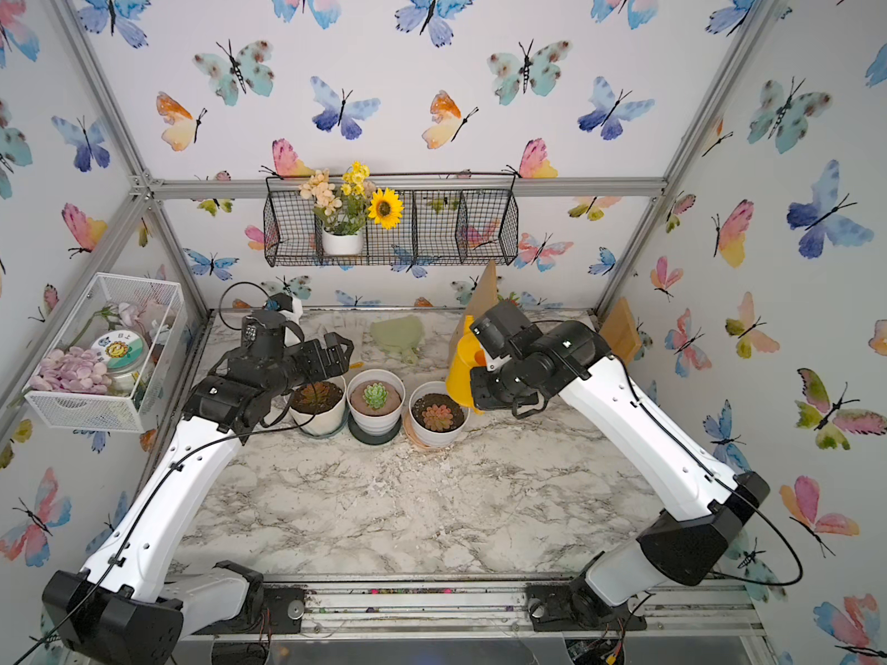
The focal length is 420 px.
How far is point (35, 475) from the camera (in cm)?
70.4
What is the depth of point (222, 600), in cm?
58.9
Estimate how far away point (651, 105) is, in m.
0.842
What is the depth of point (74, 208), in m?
0.780
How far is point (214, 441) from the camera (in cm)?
46.1
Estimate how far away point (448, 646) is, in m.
0.728
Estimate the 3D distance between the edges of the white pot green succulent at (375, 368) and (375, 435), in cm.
15.2
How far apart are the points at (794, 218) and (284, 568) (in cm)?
106.9
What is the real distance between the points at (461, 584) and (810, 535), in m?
0.555
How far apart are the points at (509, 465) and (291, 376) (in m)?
0.574
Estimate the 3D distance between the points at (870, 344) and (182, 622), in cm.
93.1
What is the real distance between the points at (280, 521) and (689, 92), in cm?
118.5
